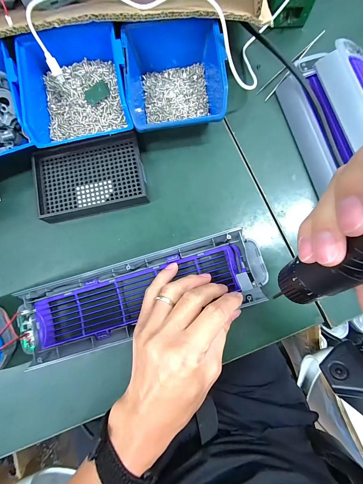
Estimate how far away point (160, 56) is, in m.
0.244
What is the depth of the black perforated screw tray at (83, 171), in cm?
28.8
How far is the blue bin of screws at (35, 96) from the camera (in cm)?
27.2
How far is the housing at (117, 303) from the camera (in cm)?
25.9
